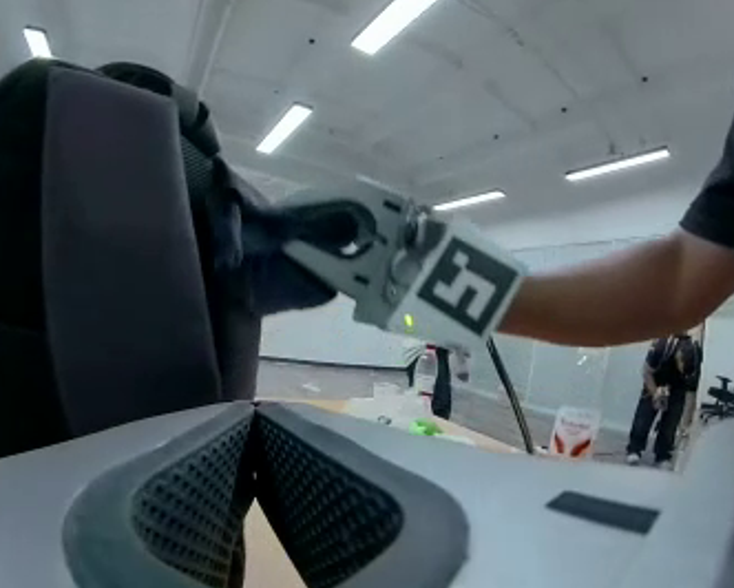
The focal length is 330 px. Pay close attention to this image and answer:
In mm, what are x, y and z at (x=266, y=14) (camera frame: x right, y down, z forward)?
(-753, -2585, 2360)

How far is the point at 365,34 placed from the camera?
1.881 metres

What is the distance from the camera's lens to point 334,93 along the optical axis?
12.205ft

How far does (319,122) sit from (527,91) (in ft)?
8.891

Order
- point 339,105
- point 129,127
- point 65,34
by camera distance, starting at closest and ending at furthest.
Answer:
point 129,127
point 65,34
point 339,105

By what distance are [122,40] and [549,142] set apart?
558.8cm

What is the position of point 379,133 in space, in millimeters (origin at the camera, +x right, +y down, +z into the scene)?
(273, -2319, 4685)

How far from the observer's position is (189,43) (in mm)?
2382

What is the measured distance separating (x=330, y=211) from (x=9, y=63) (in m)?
5.105

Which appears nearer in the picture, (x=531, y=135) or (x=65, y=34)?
(x=65, y=34)

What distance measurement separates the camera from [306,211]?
0.255 meters

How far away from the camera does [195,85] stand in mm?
3294

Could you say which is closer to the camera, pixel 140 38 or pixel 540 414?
pixel 140 38

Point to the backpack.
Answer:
(51, 297)

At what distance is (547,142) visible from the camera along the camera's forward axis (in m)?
4.500

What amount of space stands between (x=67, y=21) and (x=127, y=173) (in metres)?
4.031

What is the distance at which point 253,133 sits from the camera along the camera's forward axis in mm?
4424

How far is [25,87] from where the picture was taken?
3.56 inches
